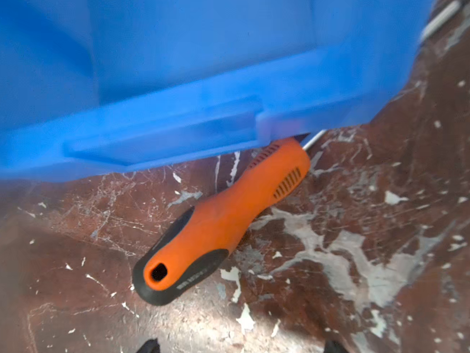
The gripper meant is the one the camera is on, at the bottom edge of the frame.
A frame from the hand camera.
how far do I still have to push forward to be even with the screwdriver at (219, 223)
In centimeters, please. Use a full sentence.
Counting only the direction the gripper points, the screwdriver at (219, 223) is ahead of the jaw tips by 3.3 cm.

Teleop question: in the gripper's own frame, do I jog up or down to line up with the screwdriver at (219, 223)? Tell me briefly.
Move up.

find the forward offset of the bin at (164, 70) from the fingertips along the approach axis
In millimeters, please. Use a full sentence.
The fingertips would draw even with the bin at (164, 70) after a forward move of 93 mm.

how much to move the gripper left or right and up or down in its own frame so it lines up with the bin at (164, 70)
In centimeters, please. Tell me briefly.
Shift 4.0 cm left and 9.3 cm up.

